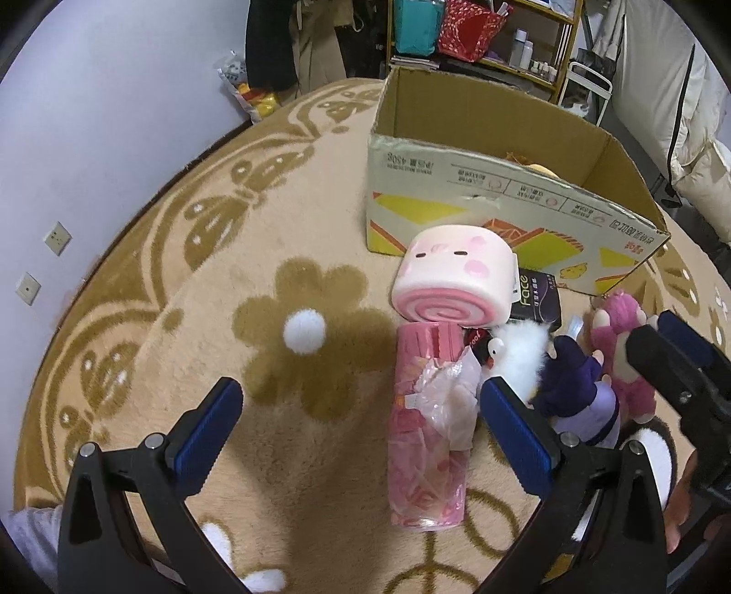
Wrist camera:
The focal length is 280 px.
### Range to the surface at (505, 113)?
~20.3 centimeters

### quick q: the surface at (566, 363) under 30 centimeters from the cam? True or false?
true

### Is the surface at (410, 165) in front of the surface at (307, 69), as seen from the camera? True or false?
true

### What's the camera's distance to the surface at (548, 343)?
~14.9 centimeters

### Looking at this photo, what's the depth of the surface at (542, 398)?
~14.1 centimeters

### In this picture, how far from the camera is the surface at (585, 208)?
~12.8 centimeters

